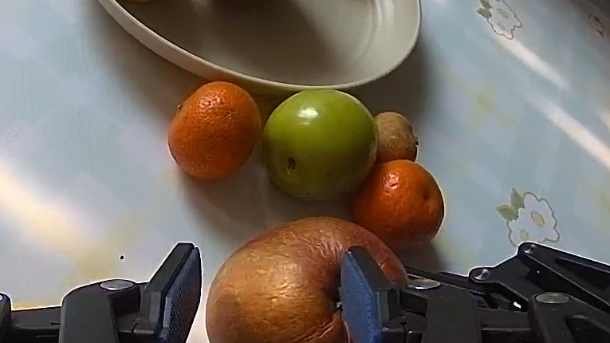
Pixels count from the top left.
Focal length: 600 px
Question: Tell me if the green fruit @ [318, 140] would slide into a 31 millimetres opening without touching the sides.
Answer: no

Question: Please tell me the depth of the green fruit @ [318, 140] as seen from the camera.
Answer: approximately 224 millimetres

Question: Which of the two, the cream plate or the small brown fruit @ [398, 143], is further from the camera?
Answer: the cream plate

